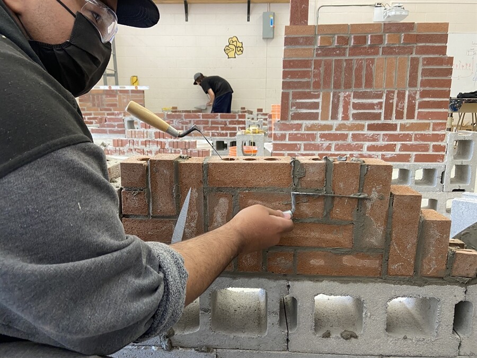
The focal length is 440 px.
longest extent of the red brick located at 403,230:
7.6 inches
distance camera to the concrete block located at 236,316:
42.5 inches
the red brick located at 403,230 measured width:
2.3 inches
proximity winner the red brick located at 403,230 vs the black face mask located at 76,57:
the black face mask
